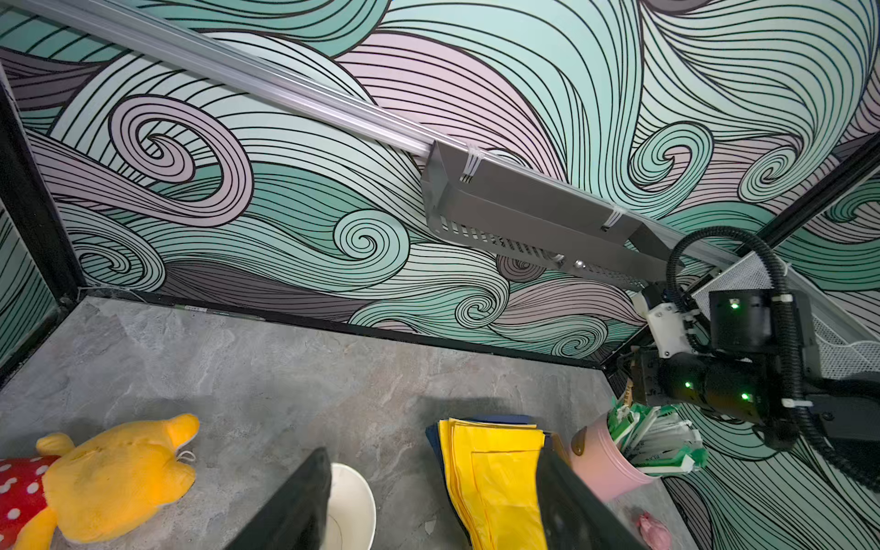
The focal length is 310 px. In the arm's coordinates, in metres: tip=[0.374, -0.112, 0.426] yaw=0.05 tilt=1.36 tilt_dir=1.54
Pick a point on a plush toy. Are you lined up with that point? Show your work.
Plush toy: pixel (93, 489)
Where the gripper would land, going straight down: below the image
Error right in the image ≈ -0.228 m
Error up in the image ≈ 0.075 m
Image right, in the arm's axes = (cos(yaw), sin(yaw)) = (cos(0.05), sin(0.05)) = (0.999, 0.050)
Image up, in the arm's axes = (-sin(yaw), cos(yaw)) = (-0.050, 0.999)
Move = error right × image right + error up × image up = -0.228 × (0.999, 0.050) + 0.075 × (-0.050, 0.999) = (-0.232, 0.064) m
New position = tip + move = (0.374, -0.112) + (-0.232, 0.064) = (0.142, -0.048) m
Length of the move = √((-0.232)² + 0.064²) = 0.241 m
Lined up (within 0.02 m)? 0.241 ≥ 0.02, so no
